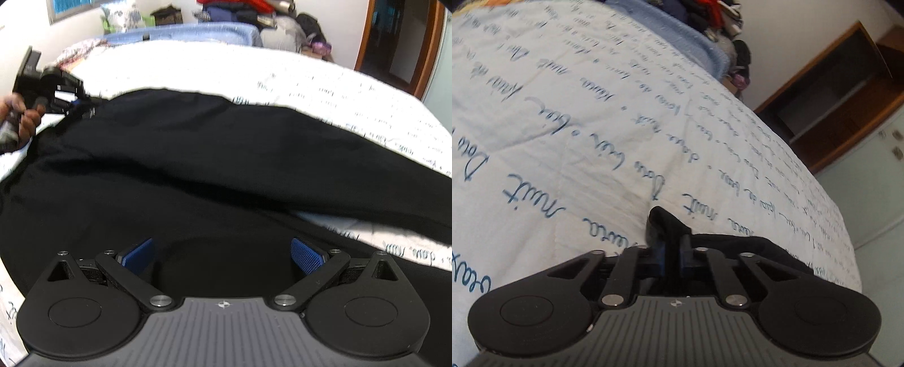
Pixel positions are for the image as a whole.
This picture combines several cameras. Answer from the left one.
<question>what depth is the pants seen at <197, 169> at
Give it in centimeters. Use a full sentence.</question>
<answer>The pants seen at <197, 169> is at a depth of 19.2 centimeters.</answer>
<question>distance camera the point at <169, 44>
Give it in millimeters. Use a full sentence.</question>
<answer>Measured from the camera, the point at <169, 44> is 541 millimeters away.</answer>
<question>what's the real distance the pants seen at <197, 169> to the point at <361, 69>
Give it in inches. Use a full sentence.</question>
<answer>The segment joining the pants seen at <197, 169> and the point at <361, 69> has a length of 99.9 inches.</answer>
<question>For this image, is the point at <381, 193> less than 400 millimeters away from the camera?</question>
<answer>Yep.</answer>
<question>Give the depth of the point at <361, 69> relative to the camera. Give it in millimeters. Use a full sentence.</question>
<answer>In this image, the depth of the point at <361, 69> is roughly 1703 millimeters.</answer>
